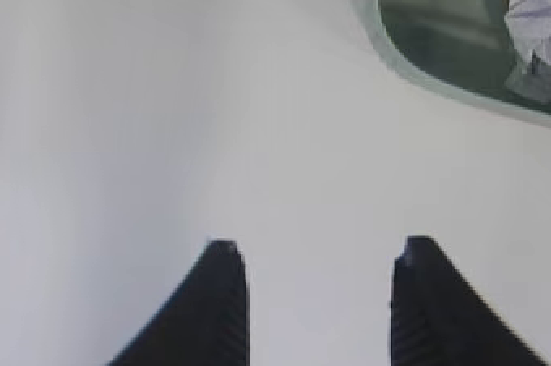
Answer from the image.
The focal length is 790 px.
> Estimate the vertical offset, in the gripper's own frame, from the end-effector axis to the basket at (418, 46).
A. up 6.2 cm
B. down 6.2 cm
B
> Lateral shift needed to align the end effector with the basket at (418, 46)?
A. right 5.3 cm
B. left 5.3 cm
A
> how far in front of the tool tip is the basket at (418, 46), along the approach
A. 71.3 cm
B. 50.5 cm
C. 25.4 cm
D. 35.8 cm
C
